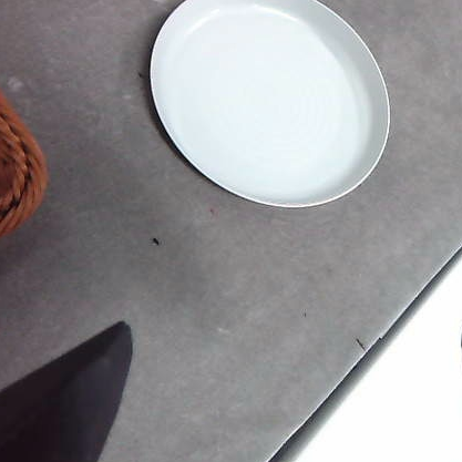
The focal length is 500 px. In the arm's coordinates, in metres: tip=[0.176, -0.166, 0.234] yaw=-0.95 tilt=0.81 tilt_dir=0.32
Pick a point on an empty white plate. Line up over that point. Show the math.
Empty white plate: at (269, 91)
Going straight down, the gripper lands at: (198, 390)
Error right in the image ~ 0.036 m
Error up in the image ~ 0.220 m
Image right, in the arm's axes = (cos(yaw), sin(yaw)) = (cos(-0.95), sin(-0.95)) = (0.582, -0.813)
Image up, in the arm's axes = (-sin(yaw), cos(yaw)) = (0.813, 0.582)
Move = error right * image right + error up * image up = 0.036 * (0.582, -0.813) + 0.220 * (0.813, 0.582) = (0.200, 0.099) m
Target = tip + move = (0.176, -0.166) + (0.200, 0.099) = (0.376, -0.067) m
Length of the move = sqrt(0.200**2 + 0.099**2) = 0.223 m
Lined up before the move (within 0.02 m)? 0.223 >= 0.02, so no
